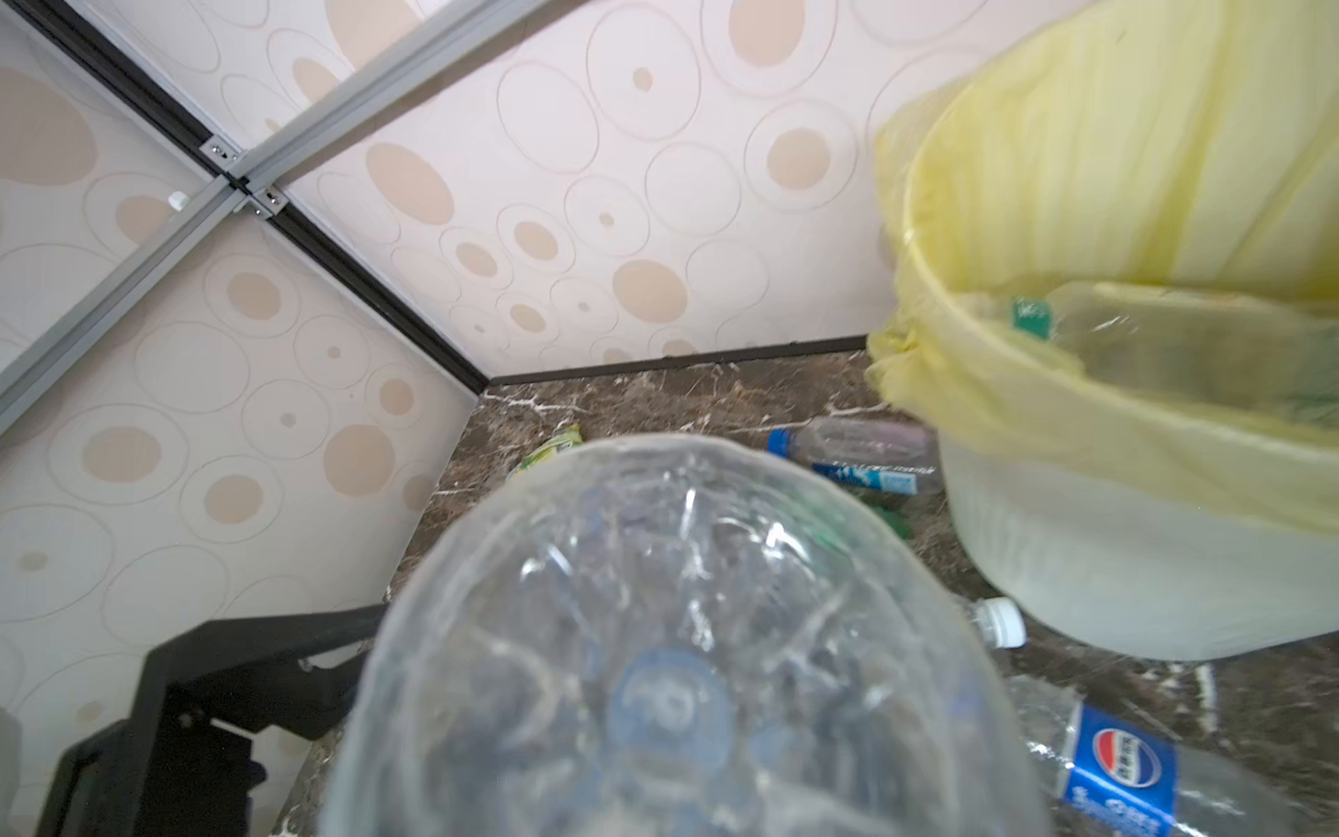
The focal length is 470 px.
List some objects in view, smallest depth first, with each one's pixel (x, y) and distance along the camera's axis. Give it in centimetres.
- white trash bin: [1113, 566]; 22.0 cm
- yellow plastic bag: [1194, 144]; 27.1 cm

